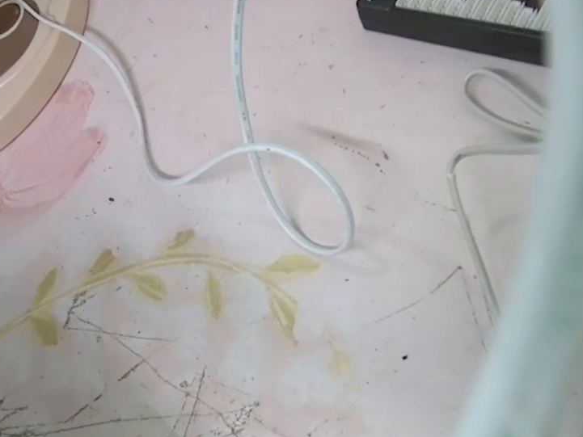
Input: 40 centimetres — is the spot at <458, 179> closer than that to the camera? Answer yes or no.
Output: Yes.
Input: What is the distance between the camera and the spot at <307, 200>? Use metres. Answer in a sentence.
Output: From where the picture was taken, the spot at <307, 200> is about 0.297 metres away.
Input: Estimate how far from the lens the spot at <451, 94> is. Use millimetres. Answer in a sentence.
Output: Along the camera's viewing axis, the spot at <451, 94> is 293 millimetres out.
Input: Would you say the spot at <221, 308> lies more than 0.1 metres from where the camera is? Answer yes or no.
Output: Yes.
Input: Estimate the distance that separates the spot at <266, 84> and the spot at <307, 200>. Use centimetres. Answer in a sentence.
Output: A straight line from the spot at <266, 84> to the spot at <307, 200> would be 8.5 centimetres long.
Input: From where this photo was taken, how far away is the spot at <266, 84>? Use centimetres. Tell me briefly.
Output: The depth of the spot at <266, 84> is 34.3 centimetres.
